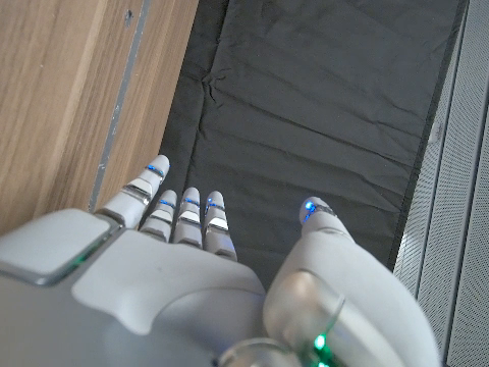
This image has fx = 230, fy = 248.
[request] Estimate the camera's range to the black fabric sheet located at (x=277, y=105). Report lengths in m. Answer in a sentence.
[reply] Measured from the camera, the black fabric sheet located at (x=277, y=105) is 0.690 m away.
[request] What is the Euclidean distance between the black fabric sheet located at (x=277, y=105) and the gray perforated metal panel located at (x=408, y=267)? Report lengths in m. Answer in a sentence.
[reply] The segment joining the black fabric sheet located at (x=277, y=105) and the gray perforated metal panel located at (x=408, y=267) has a length of 1.418 m.
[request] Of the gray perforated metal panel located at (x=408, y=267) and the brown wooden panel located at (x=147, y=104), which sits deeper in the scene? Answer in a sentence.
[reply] Given the gray perforated metal panel located at (x=408, y=267) and the brown wooden panel located at (x=147, y=104), the farther one from the lens is the gray perforated metal panel.
